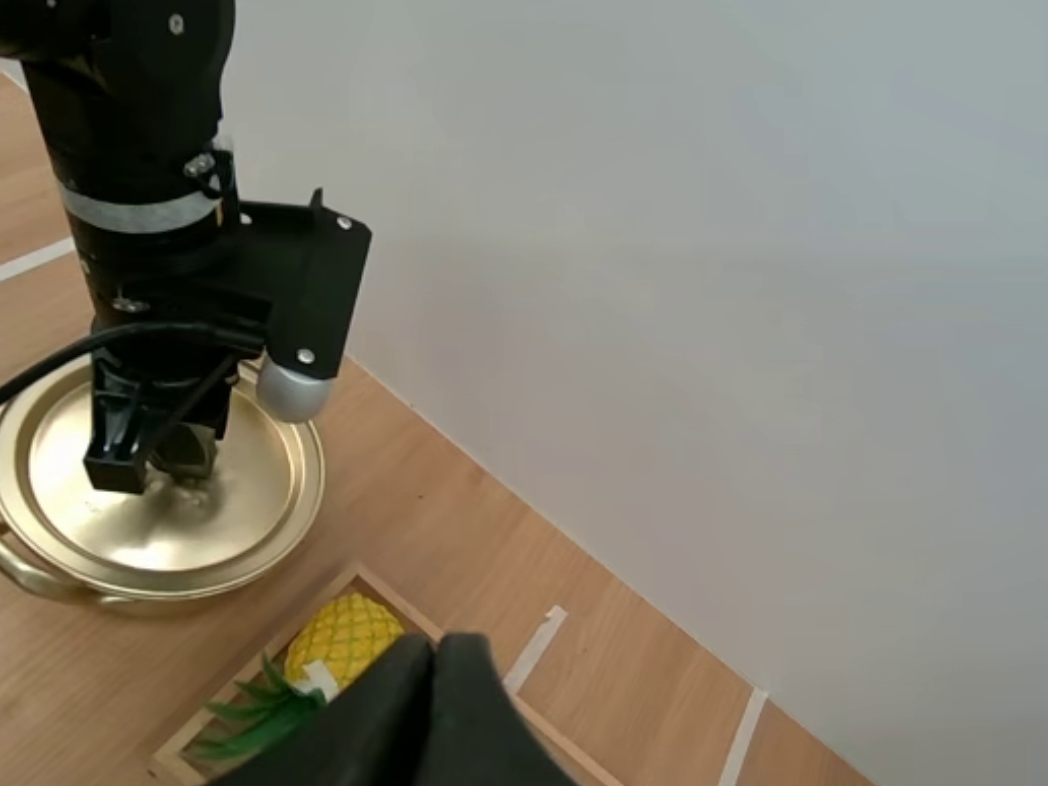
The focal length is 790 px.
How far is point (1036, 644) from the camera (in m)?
0.46
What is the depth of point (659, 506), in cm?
54.7
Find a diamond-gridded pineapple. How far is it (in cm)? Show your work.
Position in the image: (354, 626)
Opposite edges: (204, 756), (383, 606)
Span in pixels = sqrt((383 - 204)^2 + (756 - 606)^2) = 234 px
Actual span: about 11.6 cm
Distance from the camera = focal length * actual span / span in pixels = 790 * 11.6 / 234 = 39.2 cm
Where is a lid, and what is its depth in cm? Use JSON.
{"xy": [191, 539], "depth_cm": 41.3}
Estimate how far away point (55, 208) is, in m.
0.58
